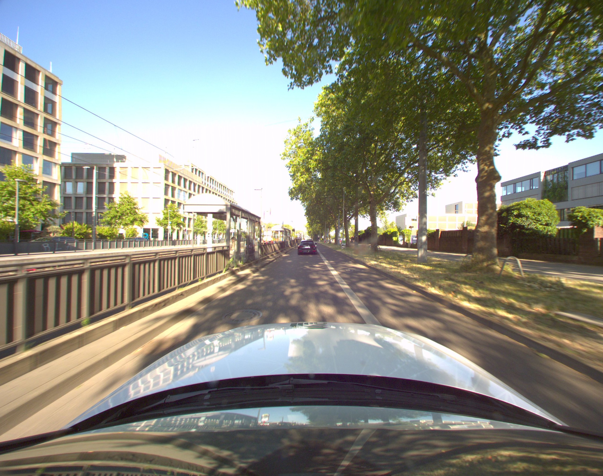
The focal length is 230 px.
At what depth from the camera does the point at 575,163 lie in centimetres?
4193

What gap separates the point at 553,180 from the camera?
1801 inches

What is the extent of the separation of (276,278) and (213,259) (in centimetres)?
250

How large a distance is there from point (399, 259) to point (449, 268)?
4.60 metres

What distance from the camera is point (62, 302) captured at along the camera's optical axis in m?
2.85

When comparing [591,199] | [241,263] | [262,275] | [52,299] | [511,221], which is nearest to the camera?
[52,299]

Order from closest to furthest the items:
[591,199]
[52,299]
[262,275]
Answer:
1. [52,299]
2. [262,275]
3. [591,199]

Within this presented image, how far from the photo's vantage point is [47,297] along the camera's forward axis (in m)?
2.69

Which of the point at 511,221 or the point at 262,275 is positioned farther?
the point at 511,221

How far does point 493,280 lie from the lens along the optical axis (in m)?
7.05

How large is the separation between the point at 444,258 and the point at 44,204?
125 ft

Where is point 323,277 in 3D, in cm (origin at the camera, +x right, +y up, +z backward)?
(68, -157, -884)

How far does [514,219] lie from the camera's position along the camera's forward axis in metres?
16.1

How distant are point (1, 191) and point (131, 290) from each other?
3246 cm

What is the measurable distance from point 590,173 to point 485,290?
58.4 metres

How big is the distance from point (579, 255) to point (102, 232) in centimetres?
5756

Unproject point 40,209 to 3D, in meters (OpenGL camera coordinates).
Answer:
(-26.66, 2.67, -22.69)

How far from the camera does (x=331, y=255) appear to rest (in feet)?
64.9

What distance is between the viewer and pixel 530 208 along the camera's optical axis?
15.6 metres

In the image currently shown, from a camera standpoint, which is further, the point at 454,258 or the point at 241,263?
the point at 454,258

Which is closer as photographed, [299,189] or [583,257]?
[583,257]

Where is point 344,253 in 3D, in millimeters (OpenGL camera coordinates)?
(3421, -1475, -19706)

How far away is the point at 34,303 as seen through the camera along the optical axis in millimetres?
2562
